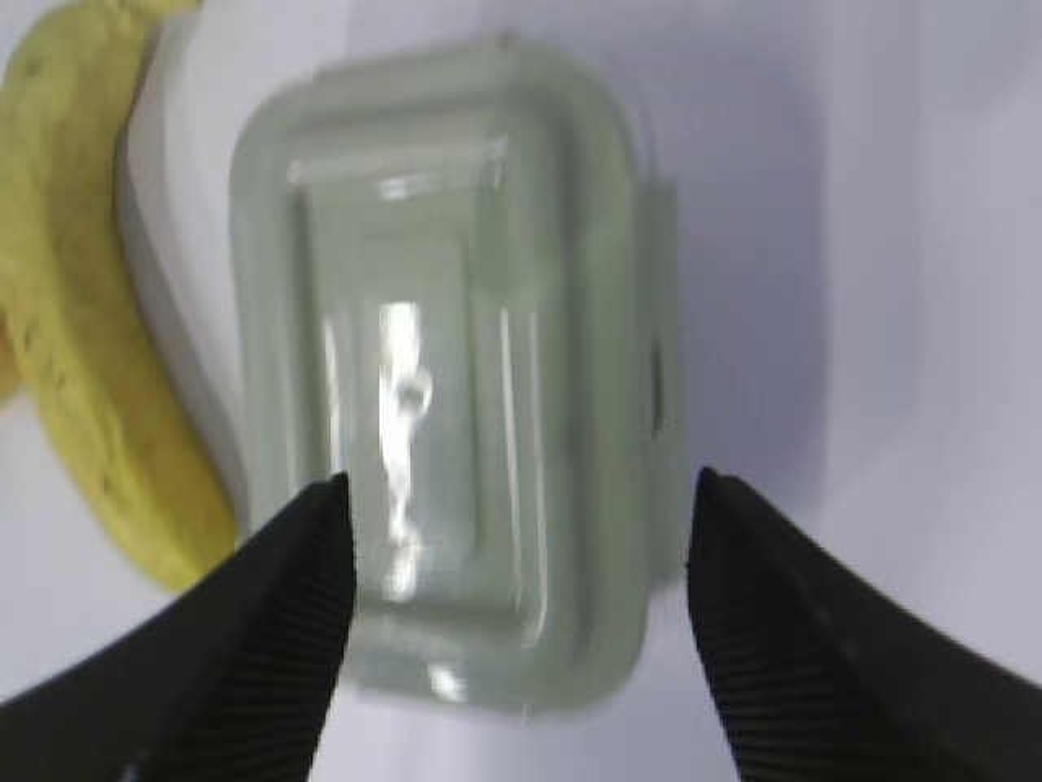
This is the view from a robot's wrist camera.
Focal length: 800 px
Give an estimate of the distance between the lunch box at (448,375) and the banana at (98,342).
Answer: The actual distance between the lunch box at (448,375) and the banana at (98,342) is close to 14 centimetres.
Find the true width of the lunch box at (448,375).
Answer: The span of the lunch box at (448,375) from edge to edge is 11 centimetres.
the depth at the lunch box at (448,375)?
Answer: The lunch box at (448,375) is at a depth of 18 centimetres.
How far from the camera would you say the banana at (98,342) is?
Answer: The camera is separated from the banana at (98,342) by 26 centimetres.
